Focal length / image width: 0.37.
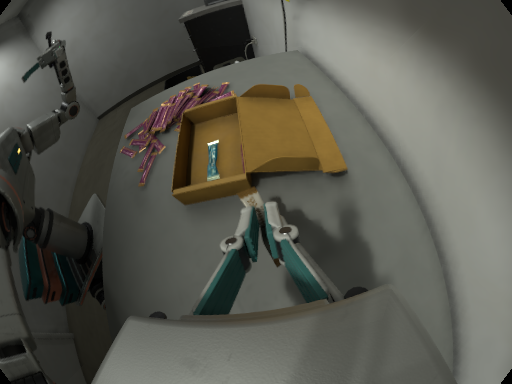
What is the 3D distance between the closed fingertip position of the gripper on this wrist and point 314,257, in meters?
0.121

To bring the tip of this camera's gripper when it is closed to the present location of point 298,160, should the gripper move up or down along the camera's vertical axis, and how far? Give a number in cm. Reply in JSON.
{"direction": "up", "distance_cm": 7.2}

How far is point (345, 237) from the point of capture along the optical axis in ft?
0.797

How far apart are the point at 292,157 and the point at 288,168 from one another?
0.027m

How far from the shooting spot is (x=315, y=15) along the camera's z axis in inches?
12.43

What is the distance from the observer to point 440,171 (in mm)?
182

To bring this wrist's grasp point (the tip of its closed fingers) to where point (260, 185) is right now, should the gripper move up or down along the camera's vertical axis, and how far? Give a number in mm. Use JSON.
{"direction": "up", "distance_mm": 39}

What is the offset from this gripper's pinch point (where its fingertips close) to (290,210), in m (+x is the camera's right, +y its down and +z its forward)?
(0.046, -0.001, 0.106)

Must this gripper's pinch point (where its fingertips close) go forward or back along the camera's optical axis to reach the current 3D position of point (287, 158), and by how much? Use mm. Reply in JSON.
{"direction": "forward", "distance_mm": 77}

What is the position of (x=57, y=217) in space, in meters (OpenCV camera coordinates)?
(-0.746, 0.096, 0.413)

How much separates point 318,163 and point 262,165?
0.086 meters

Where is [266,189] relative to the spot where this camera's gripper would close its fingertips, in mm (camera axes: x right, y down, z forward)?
(12, -32, 128)

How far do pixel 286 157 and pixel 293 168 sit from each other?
33 millimetres

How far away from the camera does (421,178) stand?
9.04 inches

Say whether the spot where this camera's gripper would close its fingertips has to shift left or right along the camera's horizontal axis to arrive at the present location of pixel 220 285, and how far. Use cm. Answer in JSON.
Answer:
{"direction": "left", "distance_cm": 2.4}

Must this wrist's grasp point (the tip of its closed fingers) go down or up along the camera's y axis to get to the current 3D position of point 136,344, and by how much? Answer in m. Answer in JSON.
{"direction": "down", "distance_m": 0.020}

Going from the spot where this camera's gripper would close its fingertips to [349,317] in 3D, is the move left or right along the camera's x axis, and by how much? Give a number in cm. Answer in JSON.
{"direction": "right", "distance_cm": 1.9}

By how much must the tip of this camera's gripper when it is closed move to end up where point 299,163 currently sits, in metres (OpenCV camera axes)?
(0.057, -0.069, 0.091)

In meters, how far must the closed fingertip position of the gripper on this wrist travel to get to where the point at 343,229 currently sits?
0.147

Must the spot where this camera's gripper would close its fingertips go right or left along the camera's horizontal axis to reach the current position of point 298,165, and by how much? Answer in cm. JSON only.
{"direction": "right", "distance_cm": 5.7}
